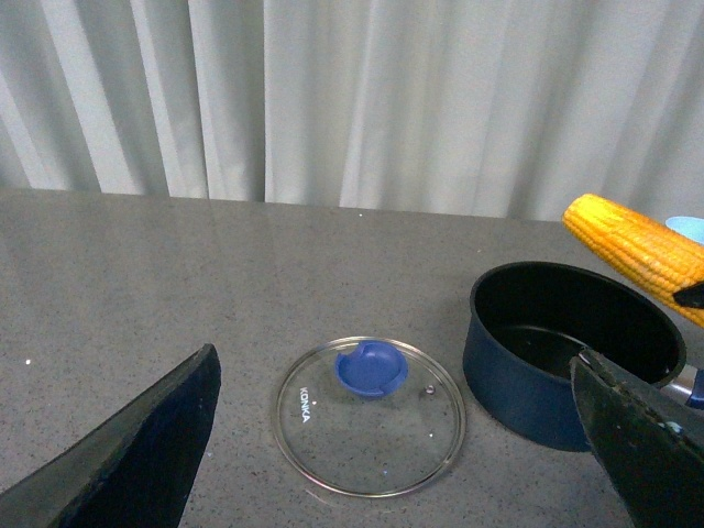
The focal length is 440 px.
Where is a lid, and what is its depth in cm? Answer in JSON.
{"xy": [370, 411], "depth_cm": 38.5}
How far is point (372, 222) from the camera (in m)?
0.712
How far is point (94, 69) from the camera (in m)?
0.643
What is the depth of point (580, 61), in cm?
59.4
